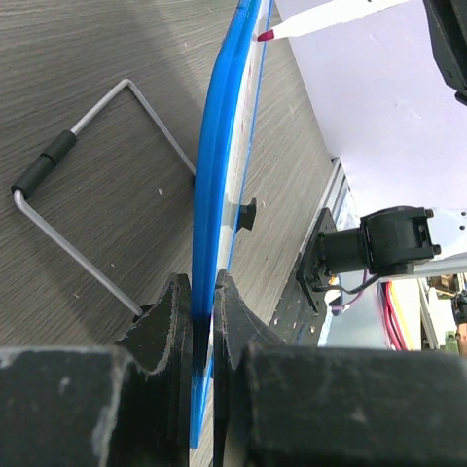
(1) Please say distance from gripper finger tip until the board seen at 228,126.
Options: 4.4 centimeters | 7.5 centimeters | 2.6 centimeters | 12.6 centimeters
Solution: 7.5 centimeters
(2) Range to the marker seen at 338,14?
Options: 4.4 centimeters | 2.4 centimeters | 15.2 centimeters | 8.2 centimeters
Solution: 15.2 centimeters
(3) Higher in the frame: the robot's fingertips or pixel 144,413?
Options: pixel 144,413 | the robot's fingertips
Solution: the robot's fingertips
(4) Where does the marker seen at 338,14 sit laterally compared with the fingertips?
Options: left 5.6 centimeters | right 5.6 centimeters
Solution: right 5.6 centimeters
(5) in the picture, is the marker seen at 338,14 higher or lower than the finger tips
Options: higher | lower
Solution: higher
